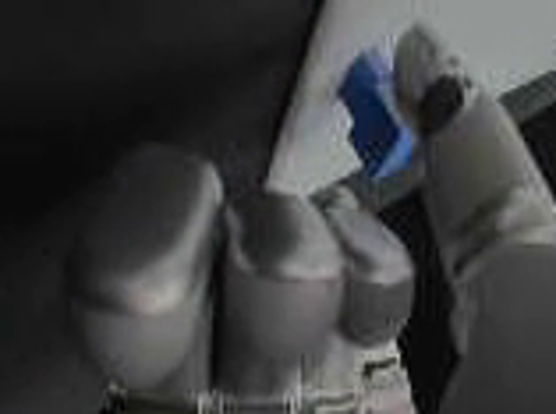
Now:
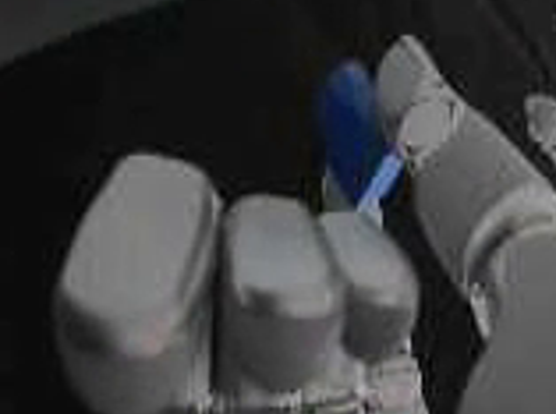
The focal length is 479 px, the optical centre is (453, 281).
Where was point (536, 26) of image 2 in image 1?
out of view
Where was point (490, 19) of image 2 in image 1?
out of view
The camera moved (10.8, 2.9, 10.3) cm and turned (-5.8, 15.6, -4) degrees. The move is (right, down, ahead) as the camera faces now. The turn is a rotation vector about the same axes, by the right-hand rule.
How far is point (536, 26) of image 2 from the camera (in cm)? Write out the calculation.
Match in image 1: out of view, so can't triangulate
Depth by eye: about 155.5 cm
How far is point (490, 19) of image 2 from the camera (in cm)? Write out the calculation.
Match in image 1: out of view, so can't triangulate
Depth by eye: about 131.2 cm
